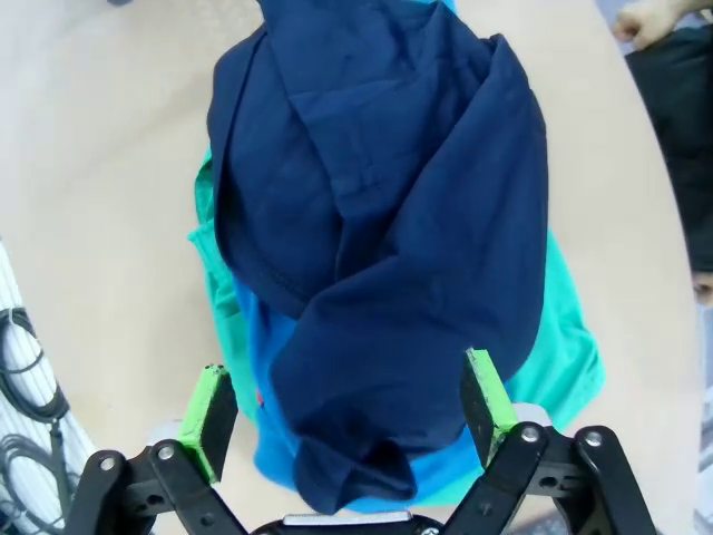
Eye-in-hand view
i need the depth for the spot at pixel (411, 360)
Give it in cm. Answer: 17
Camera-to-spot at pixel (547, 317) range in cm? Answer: 27
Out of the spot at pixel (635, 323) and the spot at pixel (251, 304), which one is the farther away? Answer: spot at pixel (635, 323)
